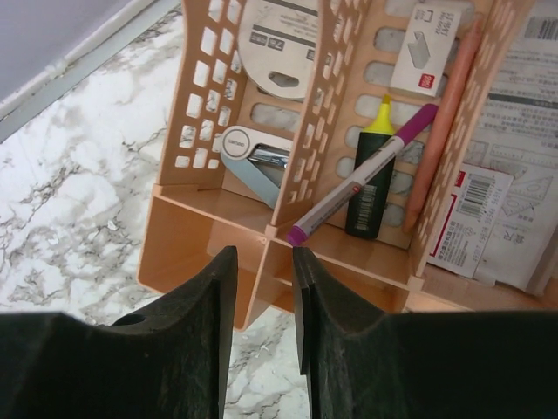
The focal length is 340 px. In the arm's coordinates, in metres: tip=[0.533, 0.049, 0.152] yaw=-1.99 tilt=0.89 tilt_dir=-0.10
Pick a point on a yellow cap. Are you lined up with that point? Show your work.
Yellow cap: at (380, 126)
Going straight down, the gripper lands at: (315, 232)
Offset right in the picture ≈ 0.040 m
Offset up in the picture ≈ 0.072 m
Picture right, in the arm's axes = (cos(yaw), sin(yaw)) = (cos(-1.99), sin(-1.99)) = (-0.407, -0.913)
Picture up, in the arm's axes = (-sin(yaw), cos(yaw)) = (0.913, -0.407)
Move = offset right * picture right + offset up * picture up = 0.040 * (-0.407, -0.913) + 0.072 * (0.913, -0.407) = (0.049, -0.066) m
New position = tip + move = (0.533, 0.049) + (0.049, -0.066) = (0.582, -0.017) m
Length of the move = sqrt(0.049^2 + (-0.066)^2) = 0.082 m
Lined up (within 0.02 m)? 0.082 >= 0.02, so no
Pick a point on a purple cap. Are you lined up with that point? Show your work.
Purple cap: at (425, 115)
Going straight down, the gripper lands at: (315, 232)
Offset right in the picture ≈ 0.068 m
Offset up in the picture ≈ 0.078 m
Picture right, in the arm's axes = (cos(yaw), sin(yaw)) = (cos(-1.99), sin(-1.99)) = (-0.407, -0.913)
Picture up, in the arm's axes = (-sin(yaw), cos(yaw)) = (0.913, -0.407)
Move = offset right * picture right + offset up * picture up = 0.068 * (-0.407, -0.913) + 0.078 * (0.913, -0.407) = (0.044, -0.094) m
New position = tip + move = (0.533, 0.049) + (0.044, -0.094) = (0.577, -0.045) m
Length of the move = sqrt(0.044^2 + (-0.094)^2) = 0.104 m
Lined up (within 0.02 m)? 0.104 >= 0.02, so no
